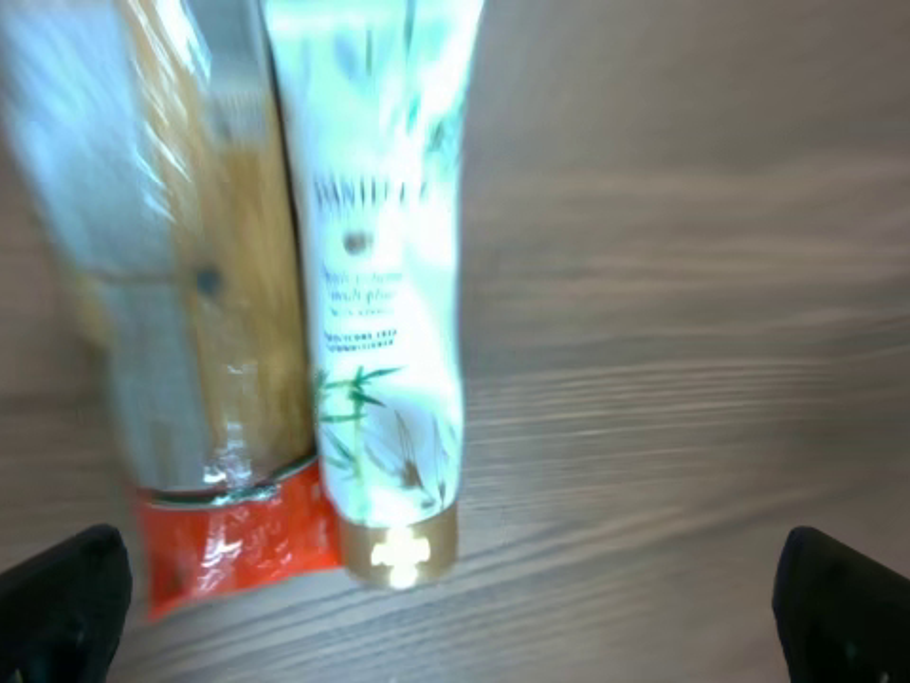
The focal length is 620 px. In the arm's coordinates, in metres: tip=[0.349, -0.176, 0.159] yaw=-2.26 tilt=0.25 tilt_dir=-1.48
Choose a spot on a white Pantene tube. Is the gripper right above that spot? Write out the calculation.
White Pantene tube: pixel (374, 55)
Spot straight below the gripper: (376, 340)
Gap right in the picture: about 0.002 m
Gap up in the picture: about 0.092 m
Picture right, in the arm's axes = (cos(yaw), sin(yaw)) = (cos(-2.26), sin(-2.26)) = (-0.636, -0.772)
Picture up, in the arm's axes = (-sin(yaw), cos(yaw)) = (0.772, -0.636)
Move = gap right * picture right + gap up * picture up = 0.002 * (-0.636, -0.772) + 0.092 * (0.772, -0.636) = (0.070, -0.060) m
Goal = tip + move = (0.349, -0.176) + (0.070, -0.060) = (0.419, -0.236) m
Length of the move = sqrt(0.070^2 + (-0.060)^2) = 0.092 m
Lined up (within 0.02 m)? 0.092 >= 0.02, so no
